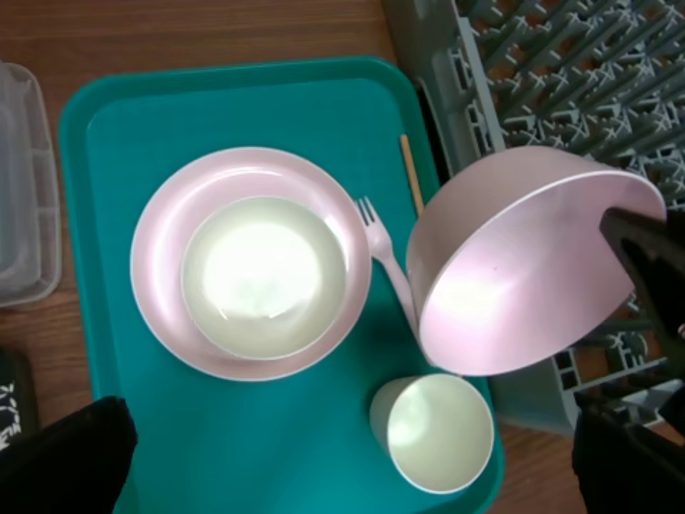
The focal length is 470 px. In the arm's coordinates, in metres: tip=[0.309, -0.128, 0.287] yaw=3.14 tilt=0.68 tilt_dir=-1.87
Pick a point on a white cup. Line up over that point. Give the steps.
White cup: pixel (431, 420)
Spot straight below the gripper: (271, 367)
Offset right in the image: about 0.125 m
Offset up in the image: about -0.041 m
Image right, in the arm's axes = (cos(yaw), sin(yaw)) = (cos(3.14), sin(3.14)) = (-1.000, 0.002)
Image up, in the arm's axes = (-sin(yaw), cos(yaw)) = (-0.002, -1.000)
Move = offset right * image right + offset up * image up = 0.125 * (-1.000, 0.002) + (-0.041) * (-0.002, -1.000) = (-0.125, 0.041) m
Goal = tip + move = (0.309, -0.128) + (-0.125, 0.041) = (0.184, -0.087) m
Distance to move = sqrt((-0.125)^2 + 0.041^2) = 0.132 m
Lined up before the move (within 0.02 m)? 0.132 >= 0.02, so no
